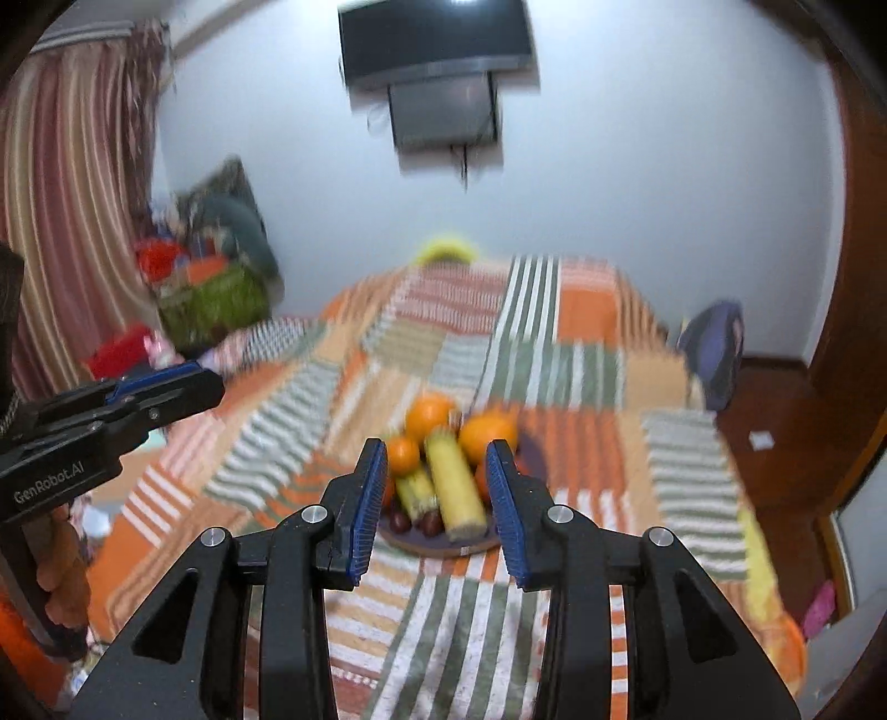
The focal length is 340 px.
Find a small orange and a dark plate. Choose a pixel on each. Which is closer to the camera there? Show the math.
Small orange: pixel (402, 448), depth ≈ 31.1 cm
Dark plate: pixel (411, 541), depth ≈ 27.9 cm
Compare the depths: 27.9 < 31.1
Closer to the camera: dark plate
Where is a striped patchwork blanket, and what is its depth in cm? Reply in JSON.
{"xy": [559, 341], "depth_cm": 52.7}
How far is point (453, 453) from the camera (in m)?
0.32
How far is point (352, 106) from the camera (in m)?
1.08
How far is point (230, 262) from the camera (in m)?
1.39
